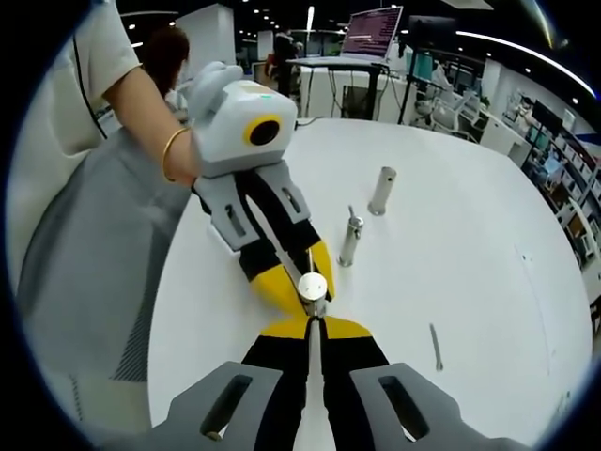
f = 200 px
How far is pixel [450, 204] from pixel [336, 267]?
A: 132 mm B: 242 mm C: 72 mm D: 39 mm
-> B
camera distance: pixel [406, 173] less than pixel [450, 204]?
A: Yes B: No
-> B
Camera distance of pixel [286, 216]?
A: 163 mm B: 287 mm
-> A
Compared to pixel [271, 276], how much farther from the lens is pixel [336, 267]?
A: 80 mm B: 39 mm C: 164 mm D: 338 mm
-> A
